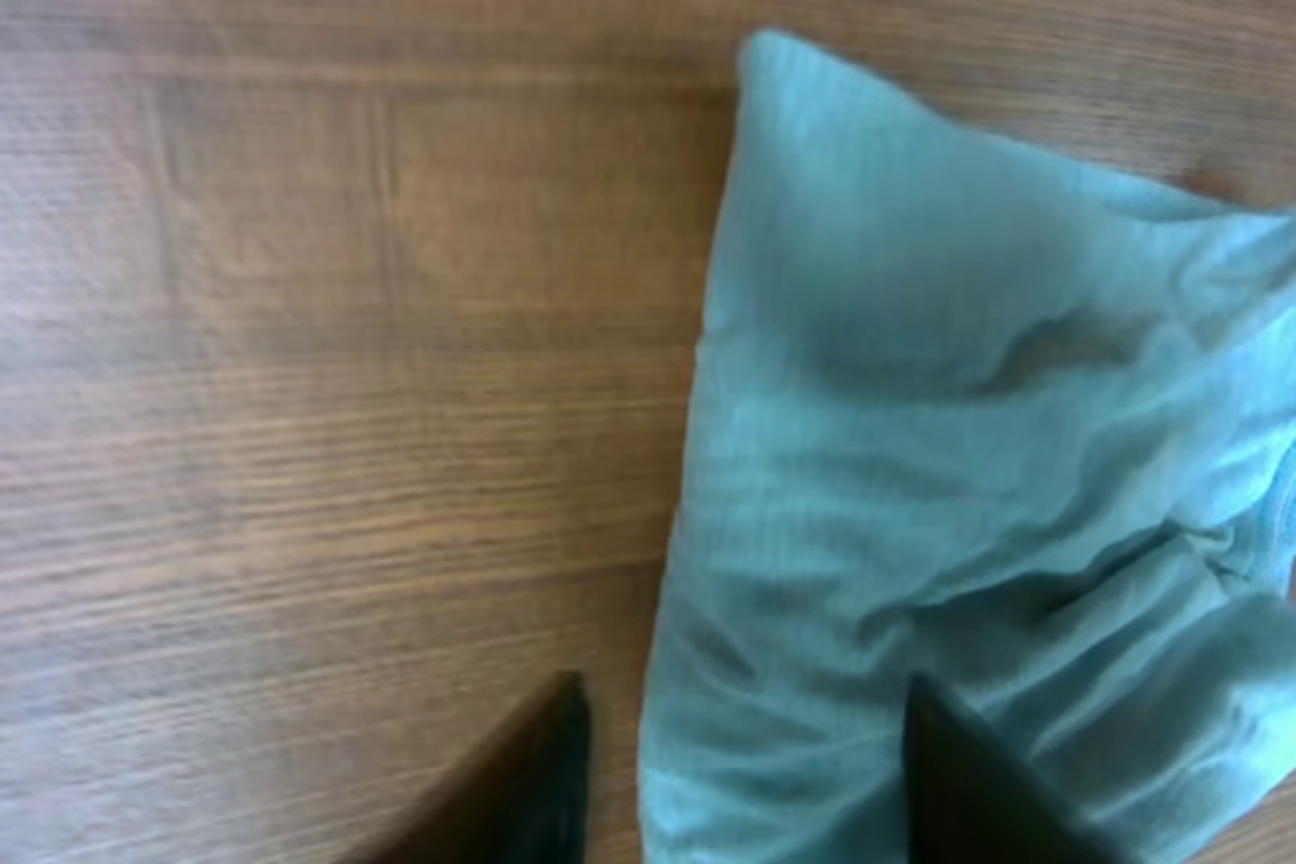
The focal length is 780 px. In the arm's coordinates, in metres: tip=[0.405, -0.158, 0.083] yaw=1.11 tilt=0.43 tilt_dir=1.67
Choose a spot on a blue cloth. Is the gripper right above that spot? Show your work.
Blue cloth: at (1069, 375)
Spot straight below the gripper: (599, 491)
Error right in the image ≈ 0.091 m
Error up in the image ≈ 0.030 m
Image right, in the arm's axes = (cos(yaw), sin(yaw)) = (cos(1.11), sin(1.11)) = (0.445, 0.896)
Image up, in the arm's axes = (-sin(yaw), cos(yaw)) = (-0.896, 0.445)
Move = error right × image right + error up × image up = 0.091 × (0.445, 0.896) + 0.030 × (-0.896, 0.445) = (0.014, 0.095) m
Target = tip + move = (0.405, -0.158) + (0.014, 0.095) = (0.419, -0.063) m
Distance to move = √(0.014² + 0.095²) = 0.096 m
Lined up (within 0.02 m)? 0.096 ≥ 0.02, so no
